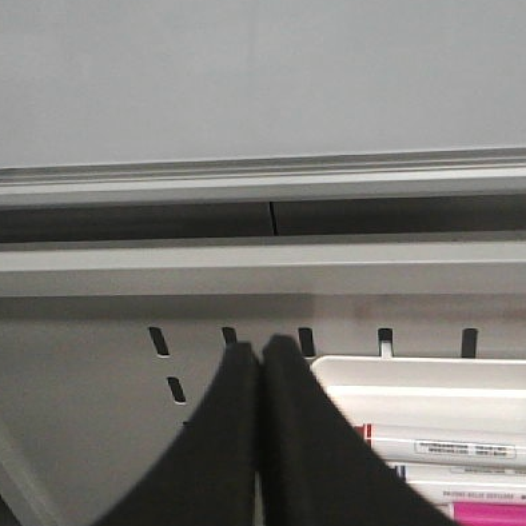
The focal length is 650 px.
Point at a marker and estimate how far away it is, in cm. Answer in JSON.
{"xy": [394, 442], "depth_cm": 32.4}
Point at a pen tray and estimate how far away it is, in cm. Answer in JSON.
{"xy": [509, 395], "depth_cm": 33.3}
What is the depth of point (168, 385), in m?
0.369
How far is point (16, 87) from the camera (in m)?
0.252
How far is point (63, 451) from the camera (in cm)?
42.3
